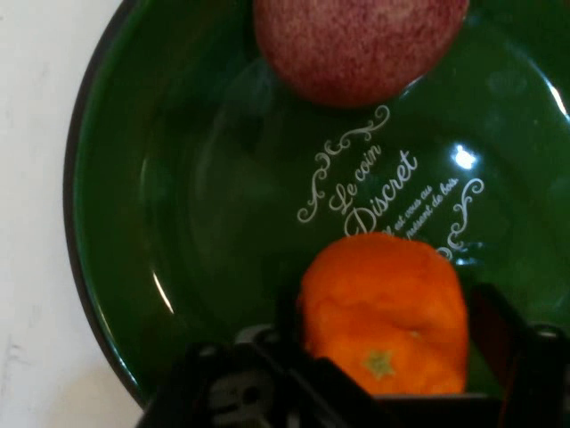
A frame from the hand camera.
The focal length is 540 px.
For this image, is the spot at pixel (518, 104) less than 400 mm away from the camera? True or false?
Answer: true
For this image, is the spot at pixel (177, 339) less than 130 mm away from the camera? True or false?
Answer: false
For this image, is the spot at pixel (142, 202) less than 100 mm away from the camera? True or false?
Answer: false
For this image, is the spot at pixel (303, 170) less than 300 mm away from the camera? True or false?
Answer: true
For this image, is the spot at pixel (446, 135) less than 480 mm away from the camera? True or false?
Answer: true
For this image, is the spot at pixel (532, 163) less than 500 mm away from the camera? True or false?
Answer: true
